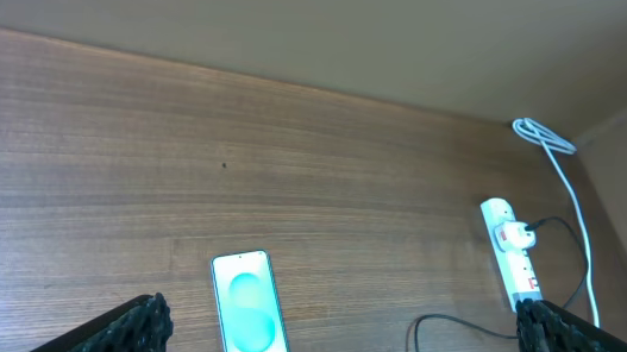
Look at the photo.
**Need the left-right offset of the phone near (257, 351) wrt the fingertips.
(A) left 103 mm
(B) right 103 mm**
A

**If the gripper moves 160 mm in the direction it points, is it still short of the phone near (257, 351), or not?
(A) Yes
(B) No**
A

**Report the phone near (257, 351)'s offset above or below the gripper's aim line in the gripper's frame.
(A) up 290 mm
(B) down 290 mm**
B

